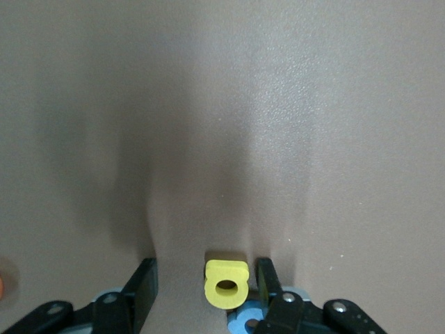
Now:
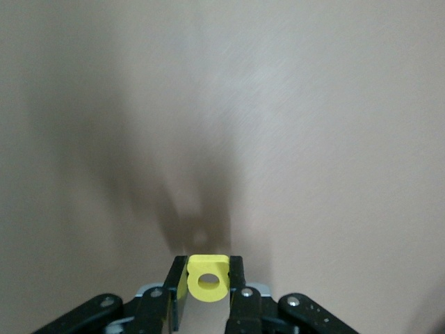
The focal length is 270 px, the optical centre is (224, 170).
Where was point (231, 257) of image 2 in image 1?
on the gripper
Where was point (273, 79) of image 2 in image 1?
out of view
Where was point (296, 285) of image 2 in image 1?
[416, 250]
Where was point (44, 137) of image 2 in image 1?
[175, 16]
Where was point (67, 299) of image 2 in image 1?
[156, 214]
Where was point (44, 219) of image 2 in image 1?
[152, 115]
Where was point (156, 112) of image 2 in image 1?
[309, 12]
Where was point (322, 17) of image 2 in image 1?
out of view
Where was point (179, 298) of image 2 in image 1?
on the gripper
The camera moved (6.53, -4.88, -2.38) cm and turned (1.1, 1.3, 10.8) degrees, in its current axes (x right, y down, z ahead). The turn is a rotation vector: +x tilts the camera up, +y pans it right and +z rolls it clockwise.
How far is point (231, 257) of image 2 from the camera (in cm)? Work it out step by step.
Same point in image 1: it moves with the camera, so can't triangulate
Depth ~ 15.9 cm
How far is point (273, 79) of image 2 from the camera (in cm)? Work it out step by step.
Same point in image 1: out of view, so can't triangulate
Depth ~ 16.3 cm
